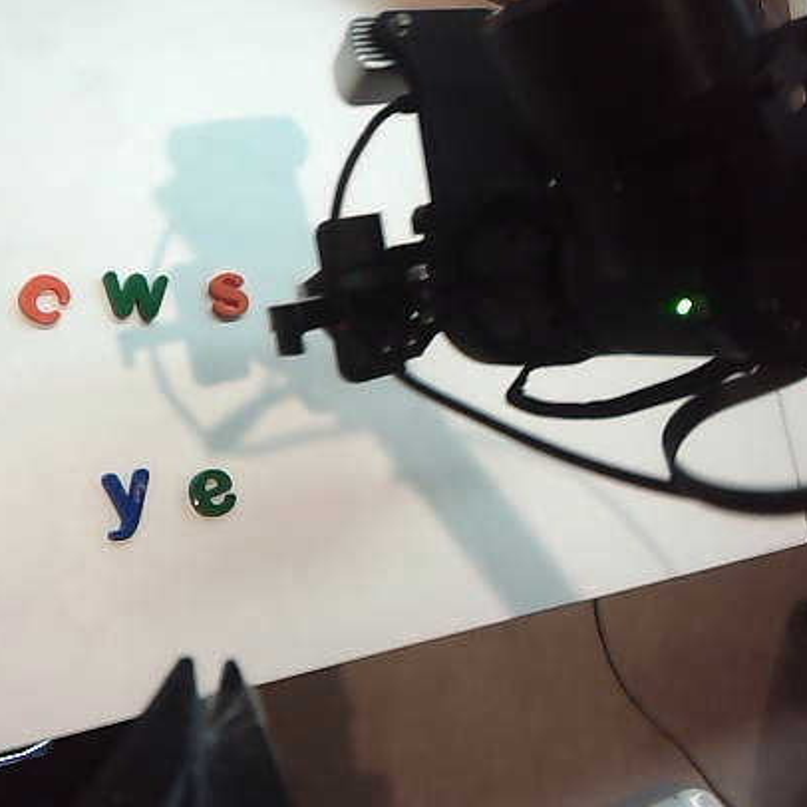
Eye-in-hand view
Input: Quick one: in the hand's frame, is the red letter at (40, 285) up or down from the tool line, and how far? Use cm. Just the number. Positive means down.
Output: 11.4
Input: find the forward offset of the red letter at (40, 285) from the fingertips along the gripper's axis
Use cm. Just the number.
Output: 33.0
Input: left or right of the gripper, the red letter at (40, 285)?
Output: left
